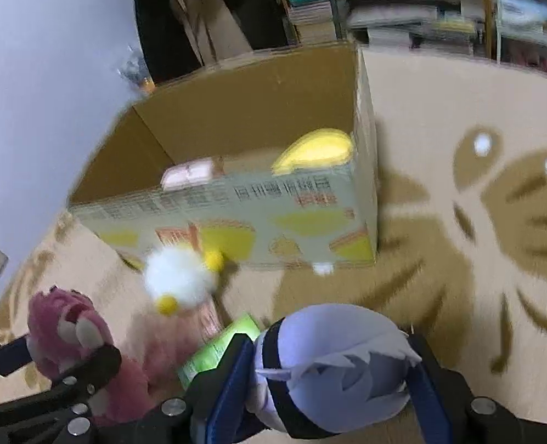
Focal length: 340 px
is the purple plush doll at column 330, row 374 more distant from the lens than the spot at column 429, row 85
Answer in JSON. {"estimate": false}
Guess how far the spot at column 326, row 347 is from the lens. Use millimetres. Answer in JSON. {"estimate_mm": 96}
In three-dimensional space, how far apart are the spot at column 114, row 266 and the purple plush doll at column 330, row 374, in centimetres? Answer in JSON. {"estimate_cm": 33.5}
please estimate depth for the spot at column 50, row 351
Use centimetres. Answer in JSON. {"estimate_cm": 16.8}
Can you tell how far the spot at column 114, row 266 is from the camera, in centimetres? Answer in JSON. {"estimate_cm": 35.8}
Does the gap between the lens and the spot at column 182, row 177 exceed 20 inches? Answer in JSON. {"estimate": false}
